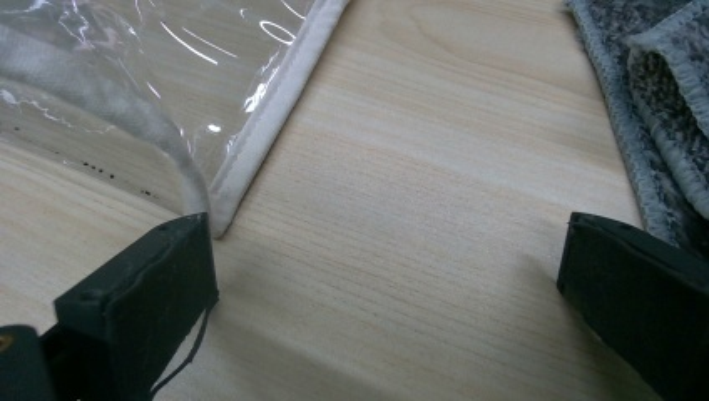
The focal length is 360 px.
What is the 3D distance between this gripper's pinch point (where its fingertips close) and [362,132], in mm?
31

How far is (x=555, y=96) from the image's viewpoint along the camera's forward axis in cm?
12.6

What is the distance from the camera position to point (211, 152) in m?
0.121

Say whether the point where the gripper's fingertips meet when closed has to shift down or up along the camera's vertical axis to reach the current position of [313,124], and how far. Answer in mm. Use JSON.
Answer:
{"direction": "up", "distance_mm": 32}

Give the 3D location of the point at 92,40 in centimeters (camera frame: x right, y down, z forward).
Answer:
(-10.5, -6.4, 14.5)

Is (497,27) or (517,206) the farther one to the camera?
(497,27)

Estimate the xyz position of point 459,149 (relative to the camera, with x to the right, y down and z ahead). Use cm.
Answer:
(3.4, -1.6, 11.8)

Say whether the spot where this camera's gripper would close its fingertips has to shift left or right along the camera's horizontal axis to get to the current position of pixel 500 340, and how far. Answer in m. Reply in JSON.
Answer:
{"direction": "right", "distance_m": 0.029}

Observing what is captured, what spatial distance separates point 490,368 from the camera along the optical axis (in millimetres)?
90

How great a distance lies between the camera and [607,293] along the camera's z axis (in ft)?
0.233

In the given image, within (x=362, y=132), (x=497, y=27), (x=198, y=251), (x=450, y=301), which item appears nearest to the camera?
(x=198, y=251)

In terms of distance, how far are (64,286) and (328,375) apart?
79mm

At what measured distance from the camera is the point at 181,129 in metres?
0.125

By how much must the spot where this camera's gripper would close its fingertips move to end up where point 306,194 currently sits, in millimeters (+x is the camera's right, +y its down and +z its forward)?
(-23, -8, 0)

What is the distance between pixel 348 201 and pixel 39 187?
10.1cm

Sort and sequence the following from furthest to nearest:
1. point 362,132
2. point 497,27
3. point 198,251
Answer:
point 497,27 → point 362,132 → point 198,251

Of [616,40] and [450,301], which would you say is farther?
[616,40]

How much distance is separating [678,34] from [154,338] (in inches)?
5.74

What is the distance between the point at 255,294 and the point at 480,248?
65 millimetres

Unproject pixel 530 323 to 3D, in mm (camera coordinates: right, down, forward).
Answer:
(46, 32, 94)

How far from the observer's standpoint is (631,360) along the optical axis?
0.220 ft

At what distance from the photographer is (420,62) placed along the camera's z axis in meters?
0.135

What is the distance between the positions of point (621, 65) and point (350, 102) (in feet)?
0.308

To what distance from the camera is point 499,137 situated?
11.9cm

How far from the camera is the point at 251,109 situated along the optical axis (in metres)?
0.128

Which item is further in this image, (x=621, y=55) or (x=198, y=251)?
(x=621, y=55)
